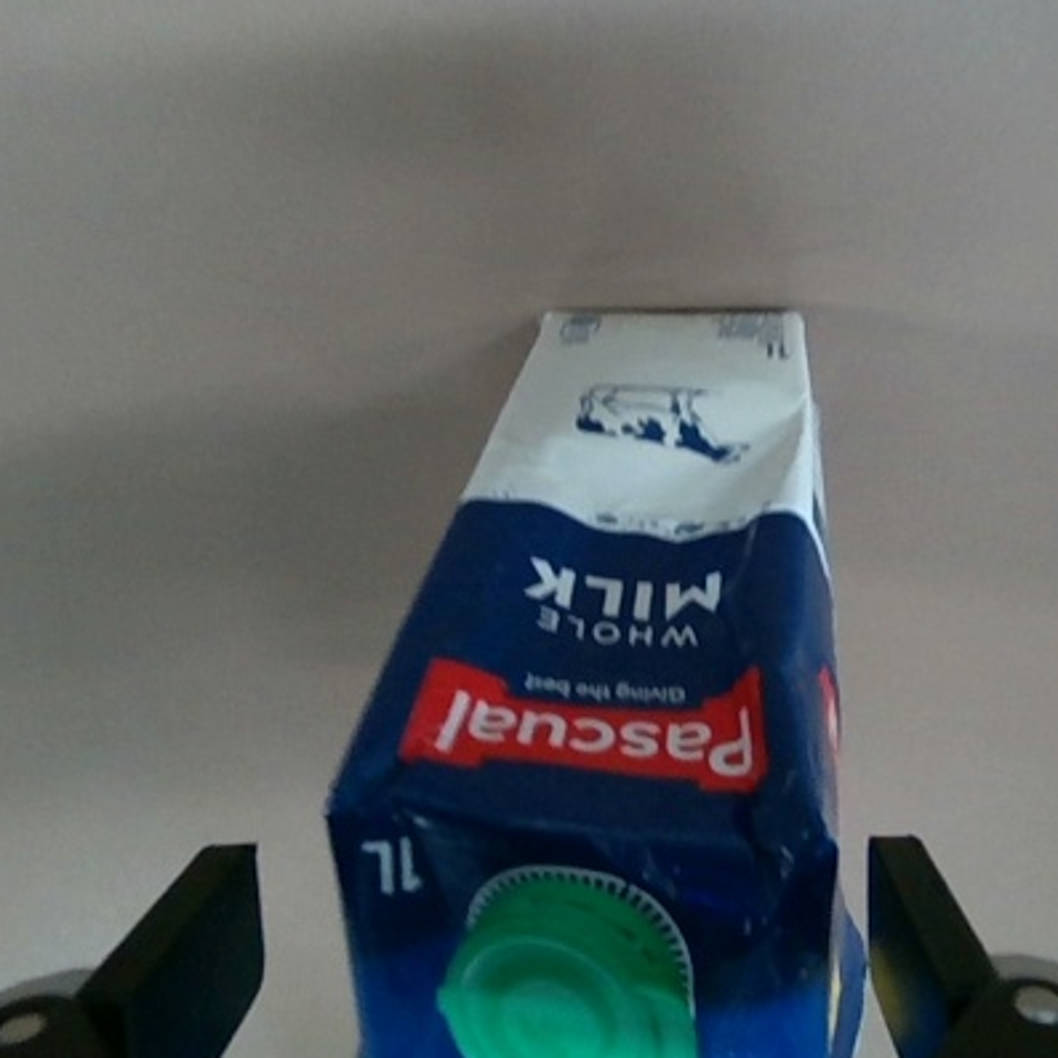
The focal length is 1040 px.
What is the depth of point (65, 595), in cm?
34.8
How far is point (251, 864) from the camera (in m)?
0.15
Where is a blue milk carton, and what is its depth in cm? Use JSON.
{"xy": [587, 862], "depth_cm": 13.3}
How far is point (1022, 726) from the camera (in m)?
0.36
